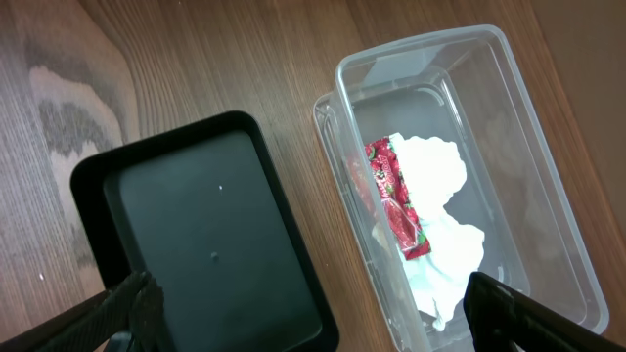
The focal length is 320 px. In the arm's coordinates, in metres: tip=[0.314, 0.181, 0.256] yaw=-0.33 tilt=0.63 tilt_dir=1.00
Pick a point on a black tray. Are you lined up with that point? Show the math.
Black tray: pixel (183, 205)
Going straight down, the gripper lands at: (271, 241)
Offset right in the picture ≈ -0.098 m
Offset up in the picture ≈ 0.038 m
Picture right, in the arm's axes = (cos(yaw), sin(yaw)) = (cos(-0.33), sin(-0.33)) = (0.946, -0.324)
Picture up, in the arm's axes = (-sin(yaw), cos(yaw)) = (0.324, 0.946)
Move = offset right × picture right + offset up × picture up = -0.098 × (0.946, -0.324) + 0.038 × (0.324, 0.946) = (-0.080, 0.068) m
Target = tip + move = (0.314, 0.181) + (-0.080, 0.068) = (0.234, 0.249) m
Length of the move = √((-0.080)² + 0.068²) = 0.105 m
Lined up (within 0.02 m)? 0.105 ≥ 0.02, so no
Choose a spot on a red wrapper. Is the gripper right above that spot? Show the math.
Red wrapper: pixel (403, 219)
Going straight down, the gripper lands at: (271, 241)
Offset right in the picture ≈ 0.139 m
Offset up in the picture ≈ 0.026 m
Picture right, in the arm's axes = (cos(yaw), sin(yaw)) = (cos(-0.33), sin(-0.33)) = (0.946, -0.324)
Picture up, in the arm's axes = (-sin(yaw), cos(yaw)) = (0.324, 0.946)
Move = offset right × picture right + offset up × picture up = 0.139 × (0.946, -0.324) + 0.026 × (0.324, 0.946) = (0.140, -0.020) m
Target = tip + move = (0.314, 0.181) + (0.140, -0.020) = (0.454, 0.161) m
Length of the move = √(0.140² + (-0.020)²) = 0.141 m
Lined up (within 0.02 m)? 0.141 ≥ 0.02, so no
